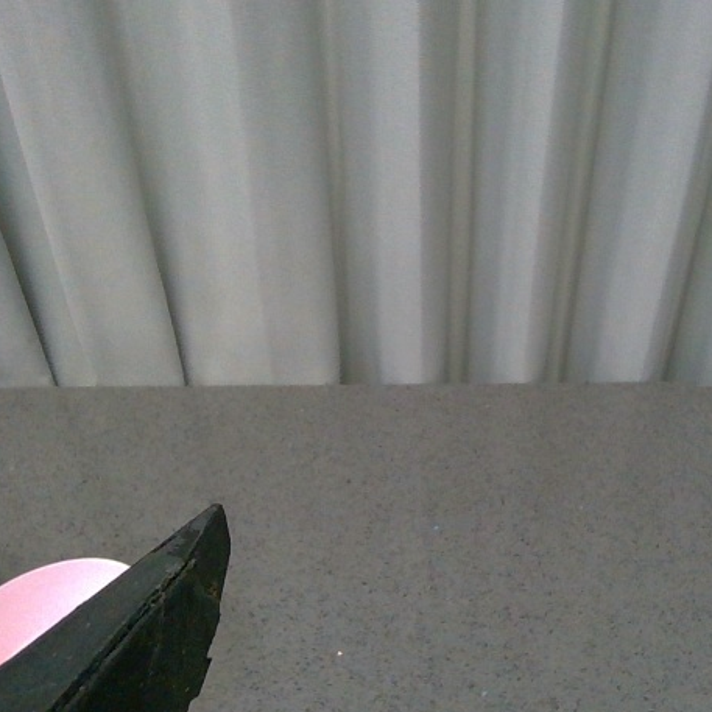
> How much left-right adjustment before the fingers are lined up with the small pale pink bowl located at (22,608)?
26.2 centimetres left
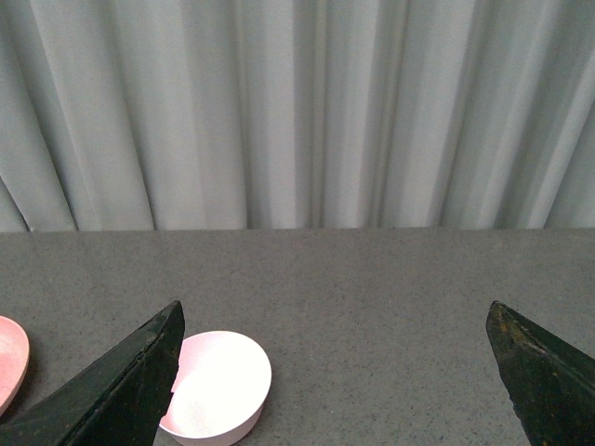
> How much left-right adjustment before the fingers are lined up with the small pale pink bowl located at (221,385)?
9.4 centimetres left
